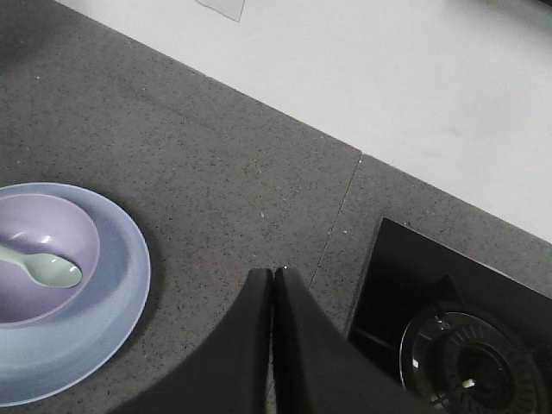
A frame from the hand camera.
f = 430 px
Along the viewing direction, how far away is the surface at [411, 356]? (in millimeters) A rough figure will do. Answer in JSON.

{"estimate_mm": 477}

How much distance separates the camera from the surface at [54, 332]? (in millimeters) A rough figure will do. Answer in JSON.

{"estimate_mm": 403}

Which one is more in the foreground, the surface at [40, 321] or the surface at [191, 24]? Answer in JSON.

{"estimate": "surface at [40, 321]"}

How far would I have to move to get from the surface at [373, 272] to the surface at [54, 332] in a straight line? (in millimeters) A rough figure will do. Answer in JSON.

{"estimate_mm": 359}

From the surface at [191, 24], how far is the surface at [411, 356]? (in millimeters) A rough figure will do. Answer in JSON.

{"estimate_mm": 522}

What is the distance between the surface at [90, 402] and the surface at [40, 321], measured point to point? (in millimeters) A rough figure will do. Answer in JSON.

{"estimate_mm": 90}

